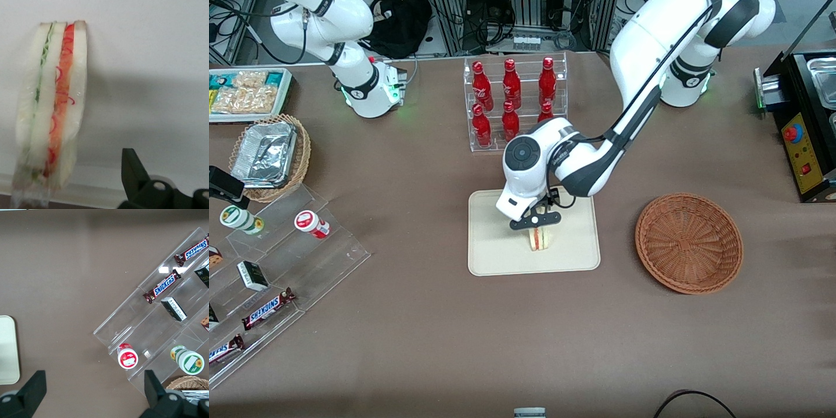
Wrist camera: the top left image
<question>Figure out whether the tray at 167,50 lies left or right of the hand. Tell me briefly.</question>
<answer>From the hand's current position, the tray at 167,50 is to the right.</answer>
<question>How far does the tray at 167,50 lie from the point of view of this shot? Tell me briefly.</question>
<answer>Looking through the camera, the tray at 167,50 is about 9.1 inches away.</answer>
<question>Give the distance from the end effector fingertips to the sandwich at 54,110. Tell me briefly.</question>
<answer>The gap from the gripper tips to the sandwich at 54,110 is around 1.2 inches.</answer>
